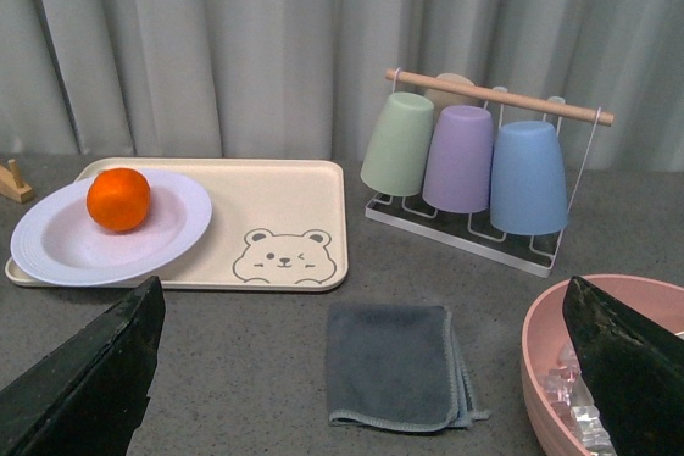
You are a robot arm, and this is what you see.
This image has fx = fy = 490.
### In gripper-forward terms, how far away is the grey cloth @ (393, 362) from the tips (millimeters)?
219

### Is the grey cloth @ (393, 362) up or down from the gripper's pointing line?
down

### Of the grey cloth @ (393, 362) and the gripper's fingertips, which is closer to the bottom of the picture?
the grey cloth @ (393, 362)

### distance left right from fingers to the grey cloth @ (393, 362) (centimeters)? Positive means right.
+6

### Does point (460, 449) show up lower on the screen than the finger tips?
yes

